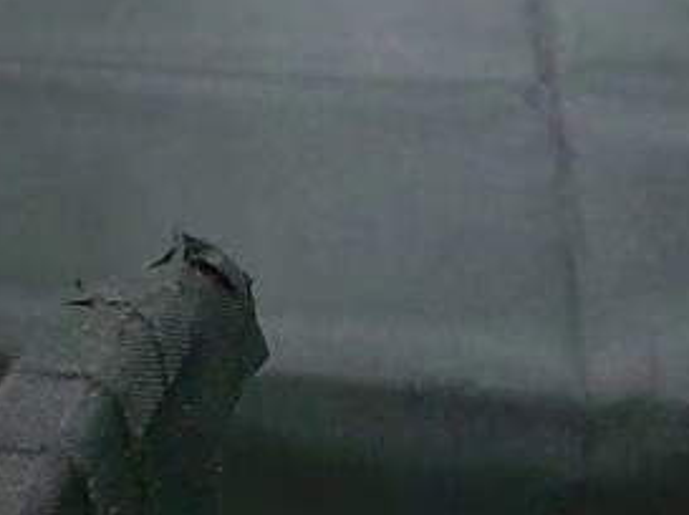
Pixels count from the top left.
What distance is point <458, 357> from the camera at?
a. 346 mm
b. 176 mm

b

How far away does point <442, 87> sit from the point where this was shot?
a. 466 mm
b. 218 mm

b

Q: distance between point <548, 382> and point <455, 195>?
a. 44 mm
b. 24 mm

a

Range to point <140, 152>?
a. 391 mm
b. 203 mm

b

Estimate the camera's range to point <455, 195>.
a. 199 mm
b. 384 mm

a

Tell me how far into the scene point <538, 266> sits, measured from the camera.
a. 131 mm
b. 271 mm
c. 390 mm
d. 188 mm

d

